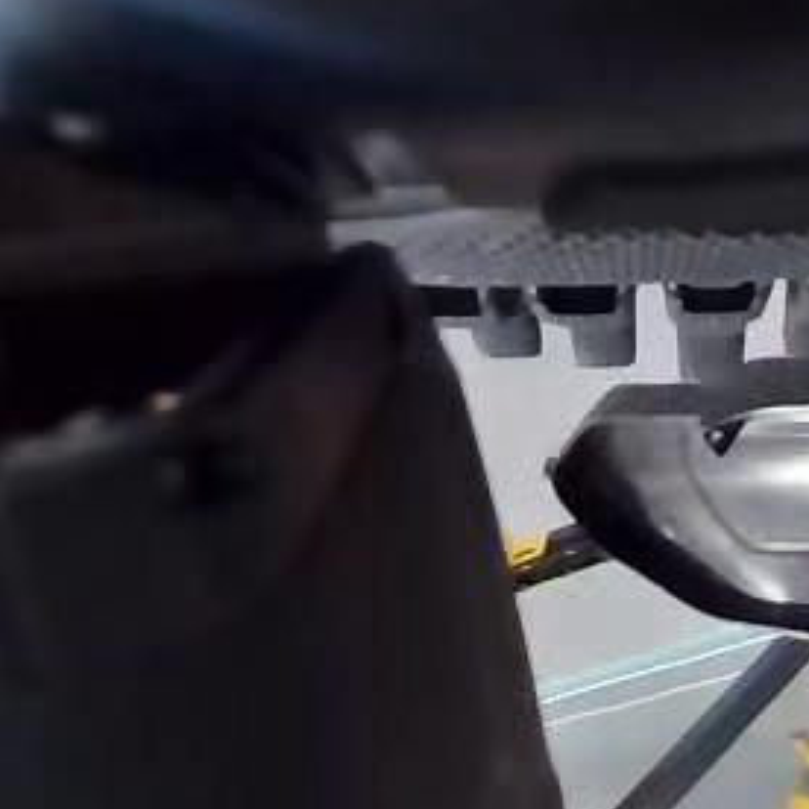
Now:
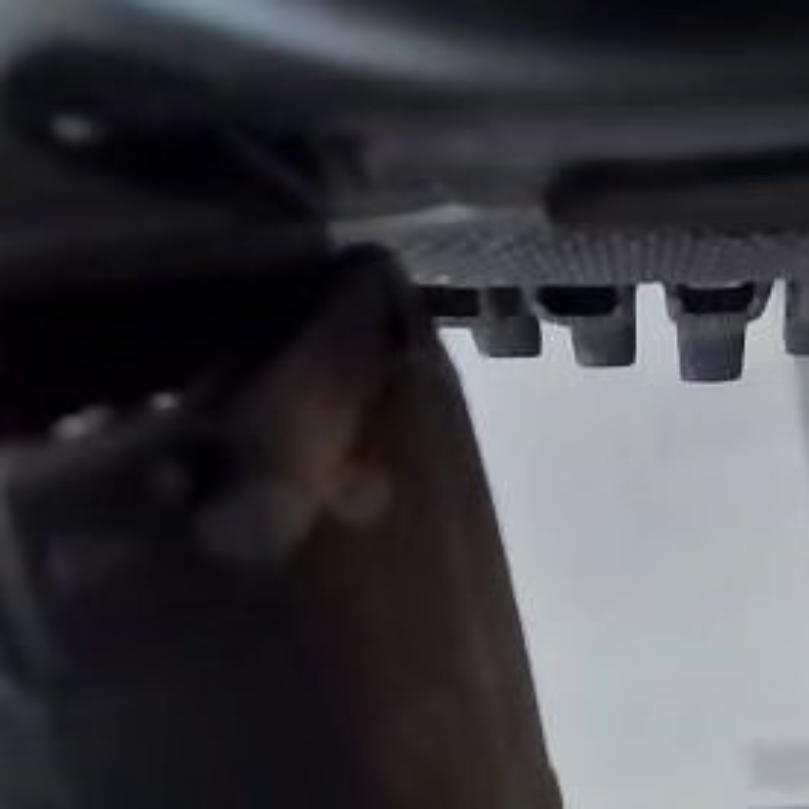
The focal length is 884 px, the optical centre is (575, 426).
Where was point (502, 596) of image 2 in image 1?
on the gripper
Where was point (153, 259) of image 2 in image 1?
on the gripper
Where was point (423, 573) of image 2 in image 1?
on the gripper
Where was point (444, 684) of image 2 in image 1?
on the gripper
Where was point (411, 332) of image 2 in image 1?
on the gripper
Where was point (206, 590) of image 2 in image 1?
on the gripper
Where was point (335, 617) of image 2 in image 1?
on the gripper
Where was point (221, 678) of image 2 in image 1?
on the gripper
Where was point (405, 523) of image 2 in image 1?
on the gripper
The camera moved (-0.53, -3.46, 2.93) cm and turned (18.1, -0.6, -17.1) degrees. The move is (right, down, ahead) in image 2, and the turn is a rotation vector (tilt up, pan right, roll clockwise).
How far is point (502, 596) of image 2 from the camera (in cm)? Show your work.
In image 1: it moves with the camera, so can't triangulate
Estimated depth ≈ 6.9 cm
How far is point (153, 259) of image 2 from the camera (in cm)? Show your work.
In image 1: it moves with the camera, so can't triangulate
Estimated depth ≈ 4.9 cm
